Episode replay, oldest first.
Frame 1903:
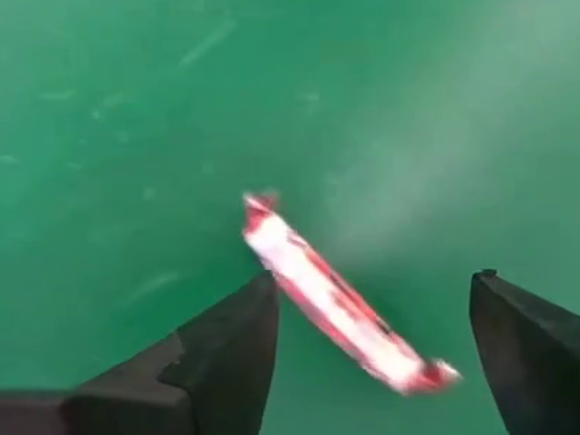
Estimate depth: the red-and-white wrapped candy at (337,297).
13 cm
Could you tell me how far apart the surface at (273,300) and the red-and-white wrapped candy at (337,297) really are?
4 cm
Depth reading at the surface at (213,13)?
14 cm
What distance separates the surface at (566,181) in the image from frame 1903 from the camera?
14 cm
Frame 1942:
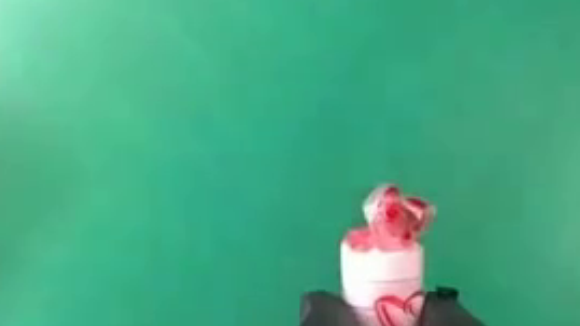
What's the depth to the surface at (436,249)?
19 cm
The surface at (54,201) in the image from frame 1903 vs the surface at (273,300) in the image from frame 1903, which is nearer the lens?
the surface at (273,300) in the image from frame 1903
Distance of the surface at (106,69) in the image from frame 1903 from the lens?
14 cm
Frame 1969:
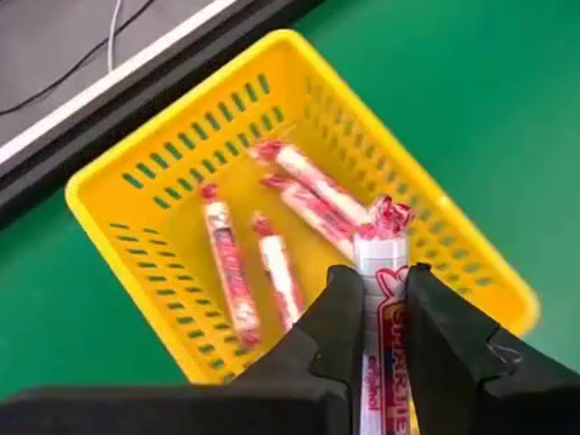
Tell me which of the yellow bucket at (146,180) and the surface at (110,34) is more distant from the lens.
the surface at (110,34)
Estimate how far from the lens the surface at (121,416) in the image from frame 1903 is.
5 cm
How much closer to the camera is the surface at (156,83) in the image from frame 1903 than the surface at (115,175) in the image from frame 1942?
9 cm
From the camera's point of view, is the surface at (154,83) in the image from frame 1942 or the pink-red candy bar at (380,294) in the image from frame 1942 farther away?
the surface at (154,83) in the image from frame 1942
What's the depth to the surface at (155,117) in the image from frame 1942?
23 cm
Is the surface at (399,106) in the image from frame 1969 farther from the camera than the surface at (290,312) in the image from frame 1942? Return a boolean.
true
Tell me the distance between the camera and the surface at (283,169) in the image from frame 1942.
21 cm
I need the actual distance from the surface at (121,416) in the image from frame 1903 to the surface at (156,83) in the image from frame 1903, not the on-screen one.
11 cm
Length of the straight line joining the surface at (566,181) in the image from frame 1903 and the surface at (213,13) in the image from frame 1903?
12 cm
